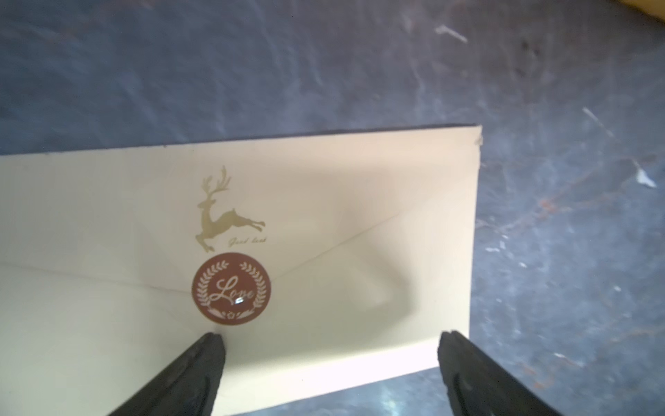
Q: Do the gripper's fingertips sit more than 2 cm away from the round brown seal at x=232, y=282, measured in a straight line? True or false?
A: true
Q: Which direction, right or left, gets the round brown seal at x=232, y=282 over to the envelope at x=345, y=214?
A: right
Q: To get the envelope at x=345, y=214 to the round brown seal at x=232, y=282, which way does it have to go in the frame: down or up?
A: down
